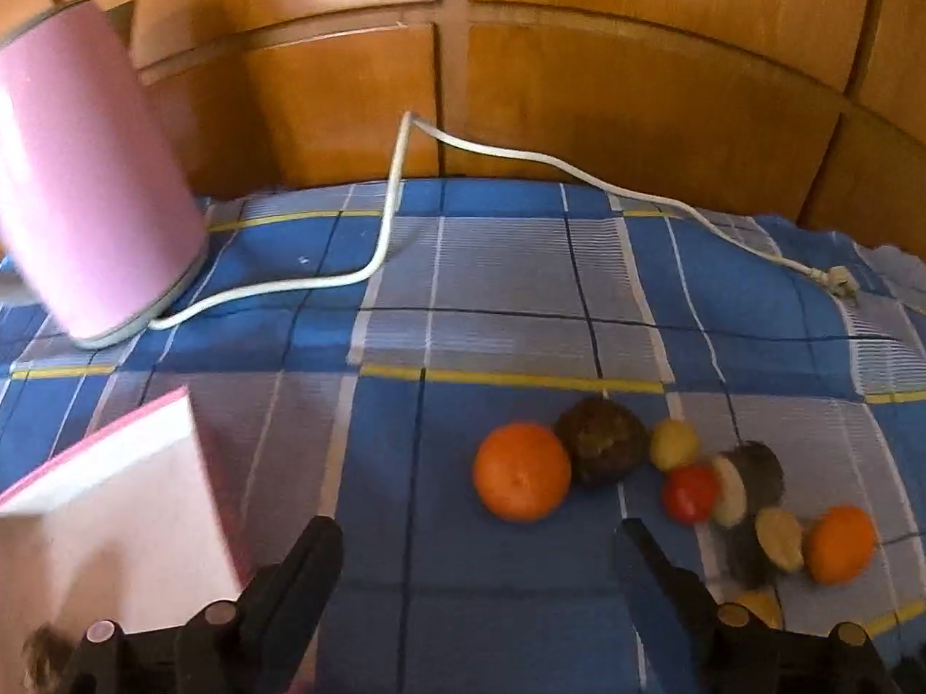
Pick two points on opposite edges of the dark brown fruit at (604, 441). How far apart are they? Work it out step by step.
Real size ≈ 4.0 cm
Edges: (587, 397), (620, 479)
Apparent size = √((620 - 587)² + (479 - 397)²) = 88 px
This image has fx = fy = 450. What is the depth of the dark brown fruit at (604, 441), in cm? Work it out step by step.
Distance from the camera = focal length × real size / apparent size = 450 × 4.0 / 88 = 20.5 cm
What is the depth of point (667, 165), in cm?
34.0
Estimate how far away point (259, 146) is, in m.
0.324
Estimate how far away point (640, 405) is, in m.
0.222
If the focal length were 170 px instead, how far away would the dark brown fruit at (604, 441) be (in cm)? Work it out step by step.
Distance from the camera = focal length × real size / apparent size = 170 × 4.0 / 88 = 7.7 cm
